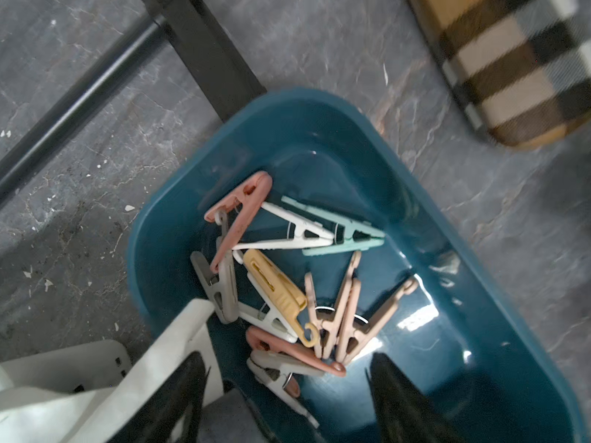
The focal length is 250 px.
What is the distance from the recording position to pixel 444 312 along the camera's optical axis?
180 mm

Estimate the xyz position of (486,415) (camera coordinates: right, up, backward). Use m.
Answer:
(0.125, -0.118, -0.163)

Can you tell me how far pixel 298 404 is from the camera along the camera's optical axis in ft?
0.60

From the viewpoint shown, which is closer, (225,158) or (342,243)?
(225,158)

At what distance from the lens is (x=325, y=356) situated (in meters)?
0.18

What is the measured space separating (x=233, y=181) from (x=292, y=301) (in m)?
0.09

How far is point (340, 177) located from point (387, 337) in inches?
4.64

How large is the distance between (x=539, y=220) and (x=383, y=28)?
172 mm

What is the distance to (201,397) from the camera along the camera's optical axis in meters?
0.07

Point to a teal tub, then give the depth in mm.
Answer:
[448, 344], 181 mm

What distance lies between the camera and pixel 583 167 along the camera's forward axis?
173 millimetres

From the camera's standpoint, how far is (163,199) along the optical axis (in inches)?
5.68

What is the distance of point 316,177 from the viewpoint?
0.616 feet

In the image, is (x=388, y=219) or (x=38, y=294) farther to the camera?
(x=38, y=294)

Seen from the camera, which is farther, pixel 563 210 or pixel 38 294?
pixel 38 294

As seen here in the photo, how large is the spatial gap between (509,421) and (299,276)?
152 mm

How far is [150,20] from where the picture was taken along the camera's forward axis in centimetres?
17.6

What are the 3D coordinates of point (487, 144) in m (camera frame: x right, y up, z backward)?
(0.137, 0.051, -0.180)
